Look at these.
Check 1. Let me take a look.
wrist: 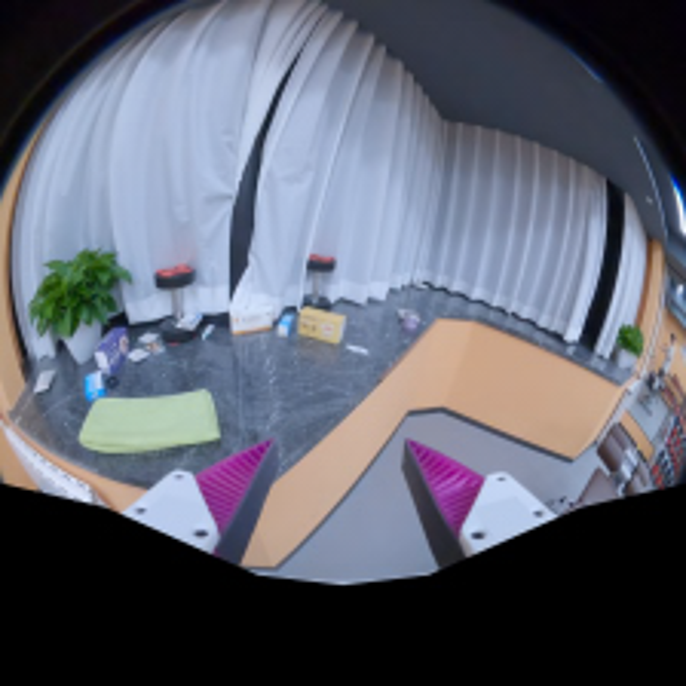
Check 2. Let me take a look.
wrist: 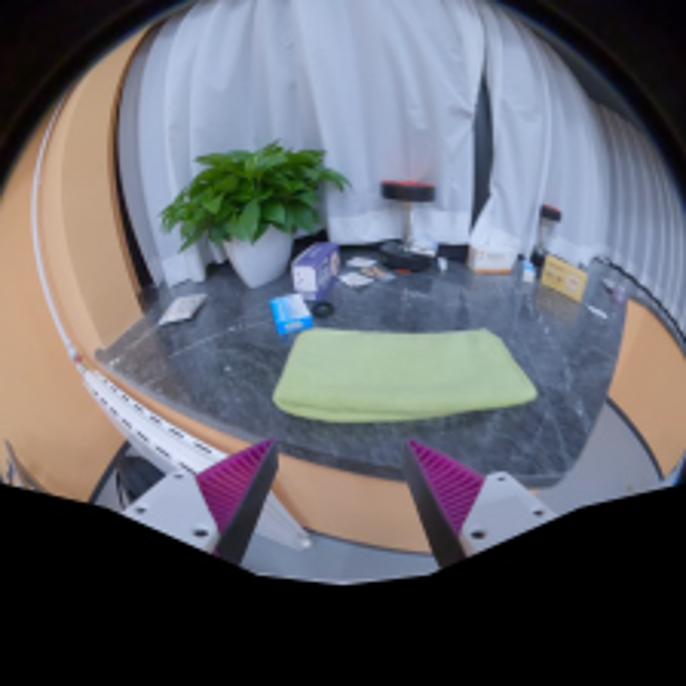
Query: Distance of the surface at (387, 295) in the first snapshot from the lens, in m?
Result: 1.74 meters
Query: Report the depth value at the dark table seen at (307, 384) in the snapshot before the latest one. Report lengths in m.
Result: 0.79 meters
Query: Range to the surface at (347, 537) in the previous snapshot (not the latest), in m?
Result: 1.07 meters
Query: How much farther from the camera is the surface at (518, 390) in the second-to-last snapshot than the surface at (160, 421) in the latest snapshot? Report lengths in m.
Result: 1.25 meters
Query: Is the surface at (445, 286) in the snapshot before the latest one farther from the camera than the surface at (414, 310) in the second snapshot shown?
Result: Yes
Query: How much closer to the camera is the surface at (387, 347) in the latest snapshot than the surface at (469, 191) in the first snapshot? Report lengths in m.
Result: 1.32 meters
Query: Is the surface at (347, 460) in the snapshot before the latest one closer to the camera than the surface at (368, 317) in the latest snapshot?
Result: No
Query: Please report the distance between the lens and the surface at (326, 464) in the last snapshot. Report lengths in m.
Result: 0.33 meters
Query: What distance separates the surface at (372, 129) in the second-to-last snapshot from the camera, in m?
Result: 1.00 meters
